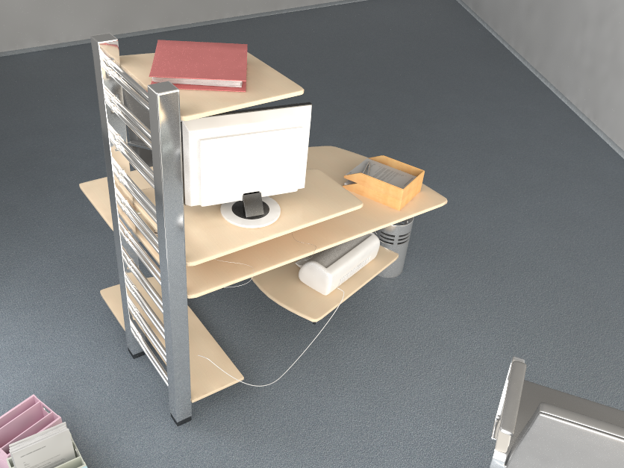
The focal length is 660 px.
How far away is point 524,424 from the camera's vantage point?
238cm

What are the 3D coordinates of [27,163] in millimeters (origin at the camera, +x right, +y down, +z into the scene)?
(-1980, -493, 4539)

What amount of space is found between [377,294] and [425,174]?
4.77 ft

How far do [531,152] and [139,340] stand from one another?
11.6 ft

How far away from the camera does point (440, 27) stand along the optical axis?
7.60m

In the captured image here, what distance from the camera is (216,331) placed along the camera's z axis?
3.37 meters

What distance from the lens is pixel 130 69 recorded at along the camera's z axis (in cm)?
232

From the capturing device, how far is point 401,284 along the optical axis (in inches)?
150

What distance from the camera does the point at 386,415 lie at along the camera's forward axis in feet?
9.95

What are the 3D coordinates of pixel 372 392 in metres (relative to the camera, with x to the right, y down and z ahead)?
(0.28, 0.75, 3.13)

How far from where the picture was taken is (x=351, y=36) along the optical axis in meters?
7.14

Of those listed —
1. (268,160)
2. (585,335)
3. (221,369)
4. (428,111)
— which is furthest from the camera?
(428,111)

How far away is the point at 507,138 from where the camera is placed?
5.45 metres

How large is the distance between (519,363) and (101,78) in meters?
1.77

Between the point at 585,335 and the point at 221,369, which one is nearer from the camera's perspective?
the point at 221,369

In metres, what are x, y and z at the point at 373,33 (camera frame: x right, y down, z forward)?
(0.66, -2.17, 7.27)

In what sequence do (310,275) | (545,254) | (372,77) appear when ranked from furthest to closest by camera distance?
1. (372,77)
2. (545,254)
3. (310,275)

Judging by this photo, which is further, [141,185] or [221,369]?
[141,185]

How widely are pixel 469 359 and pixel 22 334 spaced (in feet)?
7.39

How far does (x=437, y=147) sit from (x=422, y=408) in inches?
104

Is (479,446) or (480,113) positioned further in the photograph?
(480,113)

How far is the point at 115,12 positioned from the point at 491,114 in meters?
3.70

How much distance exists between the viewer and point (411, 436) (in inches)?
116
